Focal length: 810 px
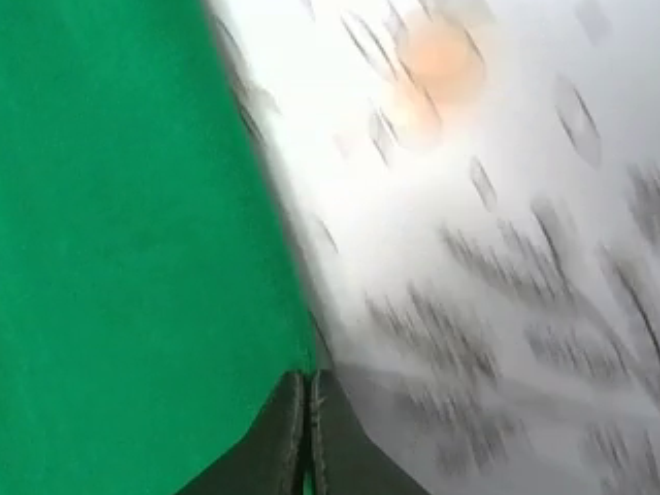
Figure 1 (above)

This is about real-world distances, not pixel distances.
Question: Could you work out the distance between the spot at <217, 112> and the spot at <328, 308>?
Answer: 4.1 centimetres

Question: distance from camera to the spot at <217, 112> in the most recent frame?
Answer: 14.8 centimetres

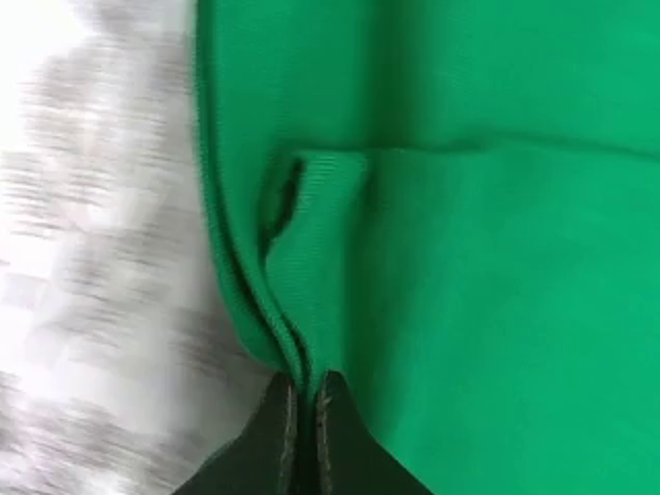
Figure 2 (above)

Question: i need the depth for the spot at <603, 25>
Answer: 16.2 centimetres

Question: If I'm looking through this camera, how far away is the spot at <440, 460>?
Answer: 17.0 centimetres

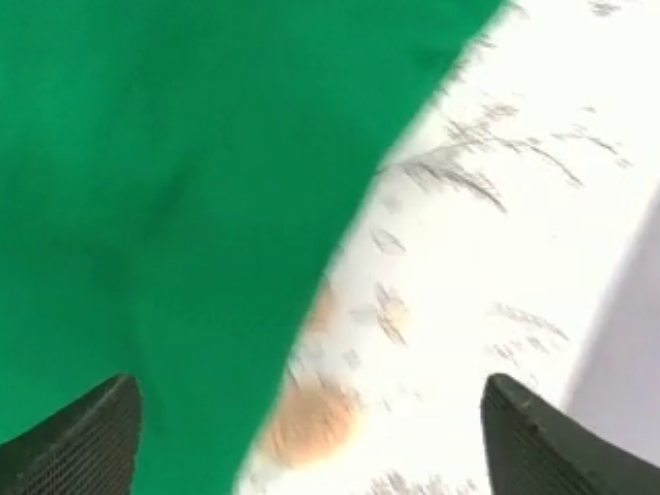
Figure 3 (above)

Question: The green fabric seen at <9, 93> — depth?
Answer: 17.7 centimetres

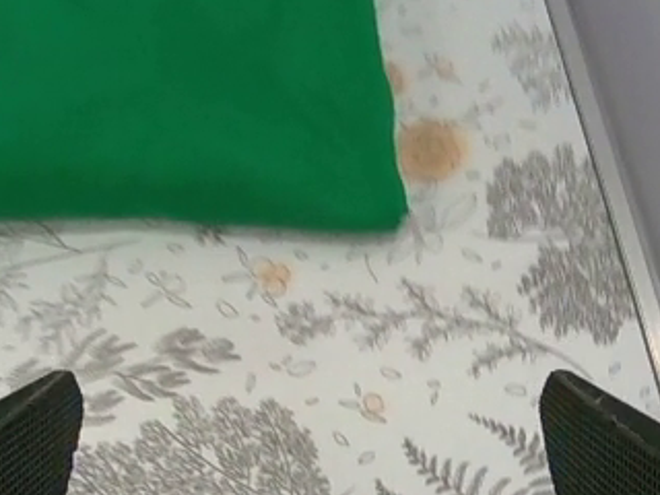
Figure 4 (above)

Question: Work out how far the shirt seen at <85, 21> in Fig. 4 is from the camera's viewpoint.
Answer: 32.8 centimetres

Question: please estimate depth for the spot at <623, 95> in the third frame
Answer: 24.3 centimetres

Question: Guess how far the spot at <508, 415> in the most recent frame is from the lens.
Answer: 32.4 centimetres

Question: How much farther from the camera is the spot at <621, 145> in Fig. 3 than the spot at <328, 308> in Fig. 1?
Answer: 10.0 centimetres

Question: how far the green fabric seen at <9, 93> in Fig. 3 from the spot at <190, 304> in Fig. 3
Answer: 6.6 centimetres

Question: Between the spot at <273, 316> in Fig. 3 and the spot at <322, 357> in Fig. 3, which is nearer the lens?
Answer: the spot at <273, 316> in Fig. 3

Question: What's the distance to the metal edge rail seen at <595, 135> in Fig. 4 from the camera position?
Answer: 37.4 centimetres

